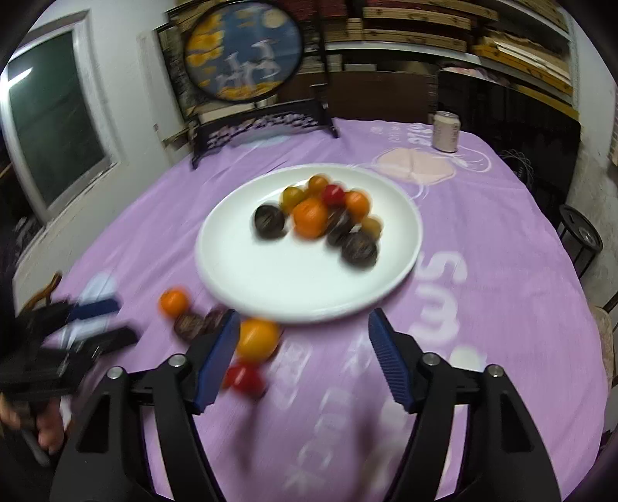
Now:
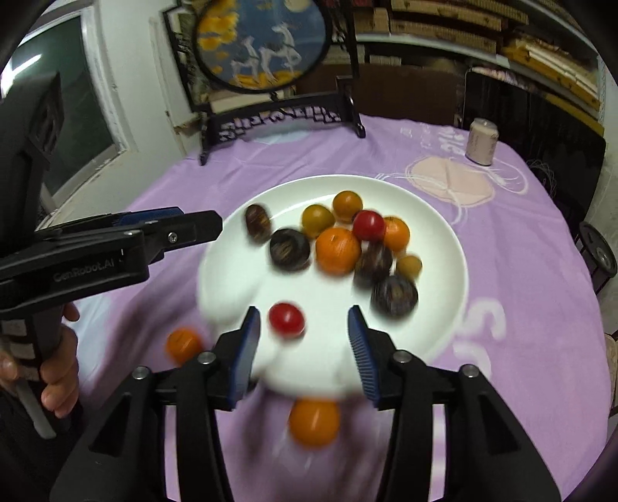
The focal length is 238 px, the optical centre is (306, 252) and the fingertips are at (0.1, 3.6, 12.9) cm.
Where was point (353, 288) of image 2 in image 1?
[325, 246]
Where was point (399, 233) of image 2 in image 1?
[362, 201]
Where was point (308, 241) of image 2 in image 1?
[283, 213]
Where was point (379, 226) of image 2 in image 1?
[342, 194]
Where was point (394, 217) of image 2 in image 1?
[358, 190]
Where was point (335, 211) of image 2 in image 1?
[309, 190]
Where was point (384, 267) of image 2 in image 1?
[347, 225]
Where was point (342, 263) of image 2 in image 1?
[313, 227]
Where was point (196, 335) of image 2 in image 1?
[185, 294]
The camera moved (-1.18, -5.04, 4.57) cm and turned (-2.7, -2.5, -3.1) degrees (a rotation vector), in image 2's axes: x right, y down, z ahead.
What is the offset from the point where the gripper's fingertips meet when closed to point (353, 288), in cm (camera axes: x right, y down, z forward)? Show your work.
Same point in image 1: (325, 246)
Lens distortion: small
With the camera's turn undone = (325, 246) rotated by (2.7, 2.5, 3.1) degrees = (336, 236)
Disparity in y = 236 - 288 = -52 px
Pixels from centre = 236 - 252 = -16 px
Depth = (focal length × move down - pixels from centre × move ahead) / disparity = (238 × (-5.04) - (-16) × 4.57) / (-52) = (-1199.52 - (-73.12)) / (-52) = -1126.4 / (-52) = 21.7 cm
Right of the camera = (x - centre x) × depth / focal length = (353 - 306) × 21.7 / 238 = 4.3 cm
Down from the camera = (y - centre y) × depth / focal length = (288 - 252) × 21.7 / 238 = 3.3 cm
From the fingertips = (right, down, depth) - fingertips = (4.3, 3.3, 21.7) - (0.1, 3.6, 12.9) = (4.2, -0.3, 8.8) cm
Would closing now pinch that exact spot? no
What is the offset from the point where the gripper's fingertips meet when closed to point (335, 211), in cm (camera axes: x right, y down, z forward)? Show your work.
Same point in image 1: (309, 190)
Lens distortion: small
With the camera's turn undone = (309, 190) rotated by (2.7, 2.5, 3.1) degrees = (323, 178)
Disparity in y = 178 - 211 = -33 px
Pixels from centre = 178 - 252 = -74 px
Depth = (focal length × move down - pixels from centre × move ahead) / disparity = (238 × (-5.04) - (-74) × 4.57) / (-33) = (-1199.52 - (-338.18)) / (-33) = -861.34 / (-33) = 26.1 cm
Right of the camera ≈ 3.3 cm
Down from the camera ≈ -4.6 cm
From the fingertips = (right, down, depth) - fingertips = (3.3, -4.6, 26.1) - (0.1, 3.6, 12.9) = (3.2, -8.2, 13.2) cm
Would closing now pinch that exact spot? no
